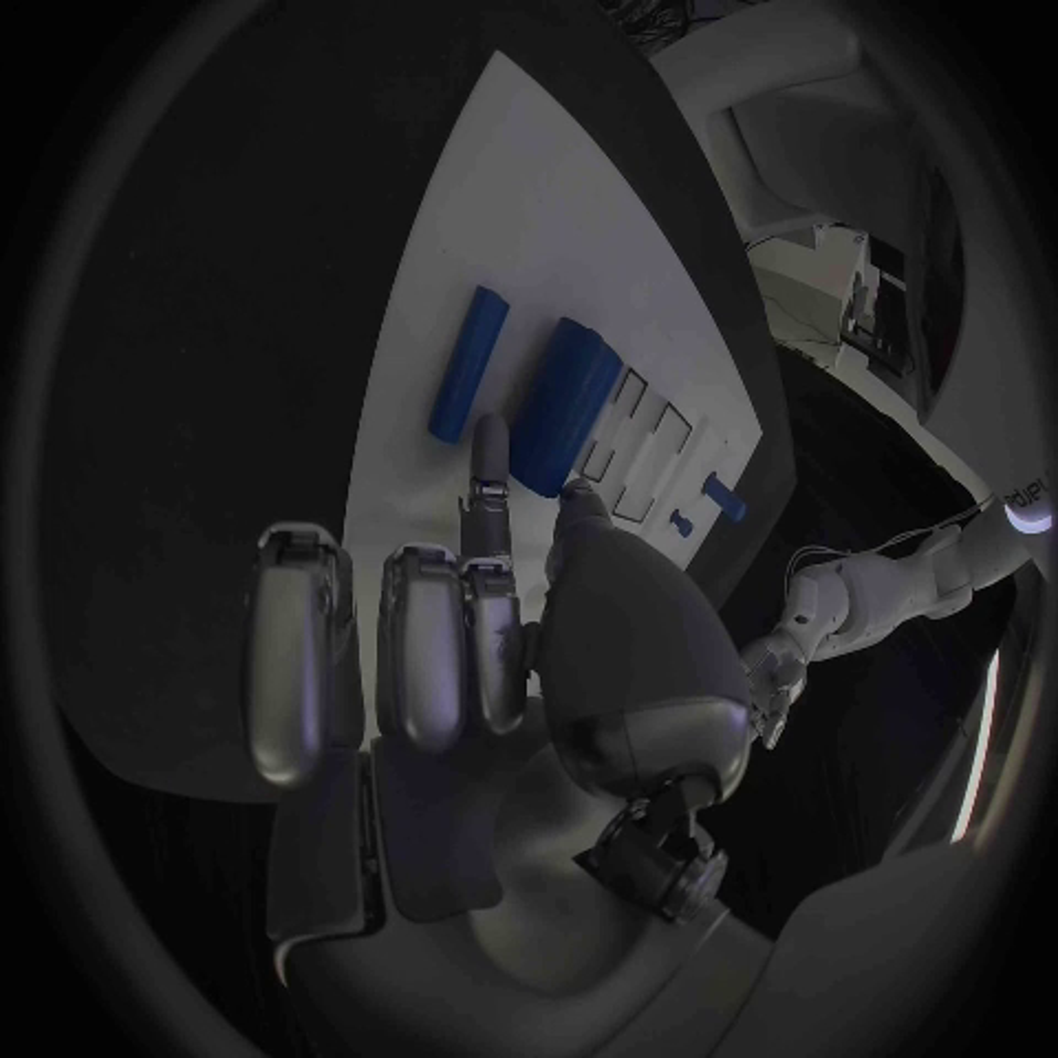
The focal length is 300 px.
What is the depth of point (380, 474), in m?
0.127
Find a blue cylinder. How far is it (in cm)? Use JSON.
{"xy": [578, 373], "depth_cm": 11.5}
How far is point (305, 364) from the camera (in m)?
0.092
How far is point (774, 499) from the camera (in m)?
0.479
